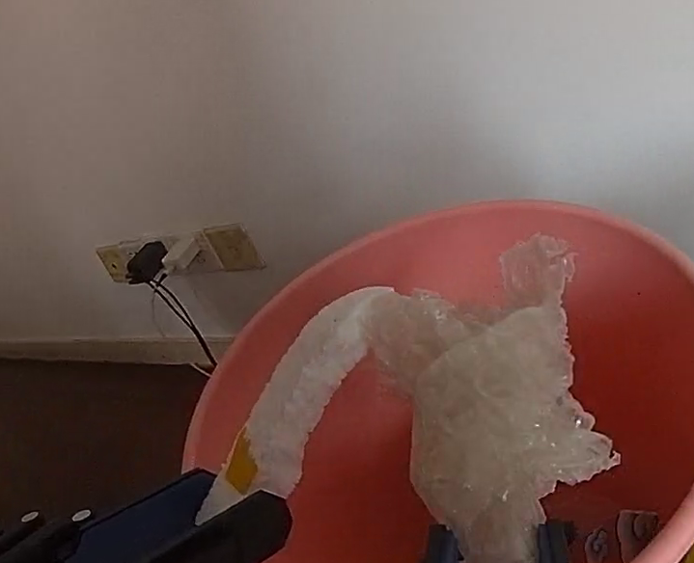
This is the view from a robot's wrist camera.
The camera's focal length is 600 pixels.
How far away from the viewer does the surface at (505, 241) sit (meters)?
Approximately 0.291 meters.

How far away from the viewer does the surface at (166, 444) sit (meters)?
Approximately 1.155 meters.

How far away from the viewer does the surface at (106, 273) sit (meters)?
Approximately 1.194 meters.

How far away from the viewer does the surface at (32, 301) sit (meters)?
Approximately 1.478 meters.

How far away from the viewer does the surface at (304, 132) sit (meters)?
Approximately 0.747 meters.

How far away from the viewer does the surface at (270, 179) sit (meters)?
Approximately 0.826 meters.

